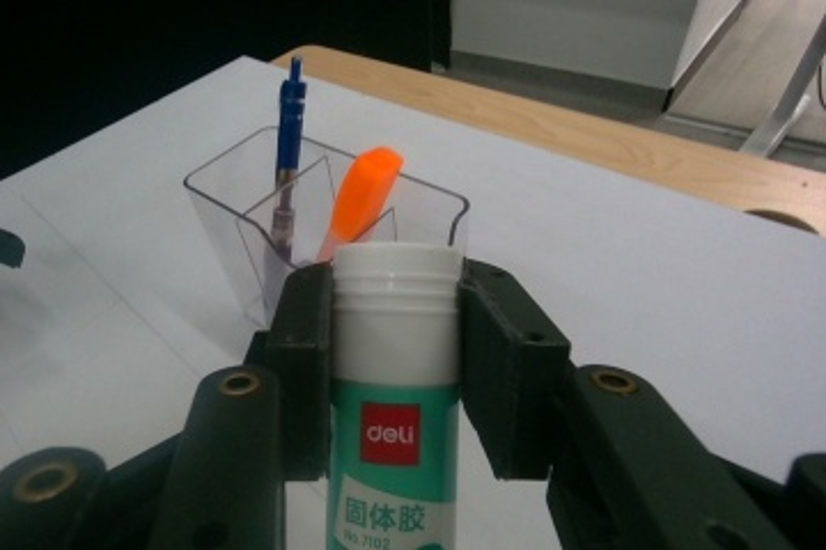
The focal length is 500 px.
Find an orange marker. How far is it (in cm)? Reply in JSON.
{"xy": [363, 200], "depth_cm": 21.6}
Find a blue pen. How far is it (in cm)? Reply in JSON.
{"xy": [290, 147], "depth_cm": 23.4}
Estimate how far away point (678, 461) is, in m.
0.053
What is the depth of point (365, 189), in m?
0.213
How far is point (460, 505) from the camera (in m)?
0.217
